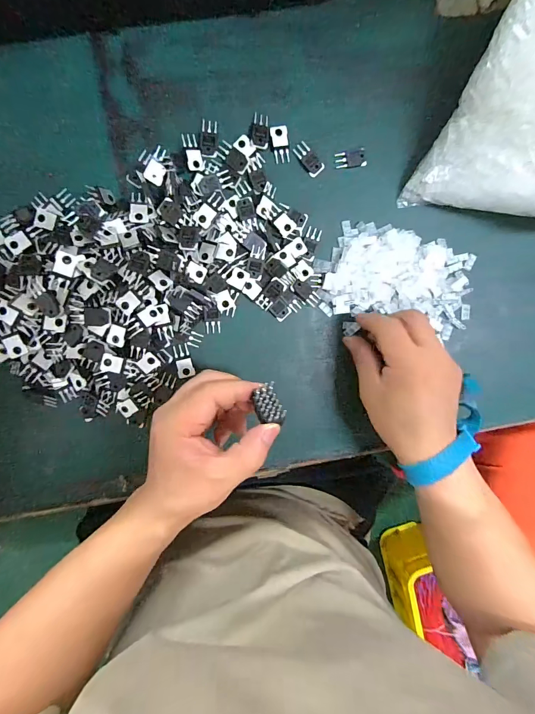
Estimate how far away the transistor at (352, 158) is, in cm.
32.7
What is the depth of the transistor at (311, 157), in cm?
32.3
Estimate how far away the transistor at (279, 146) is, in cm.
31.9
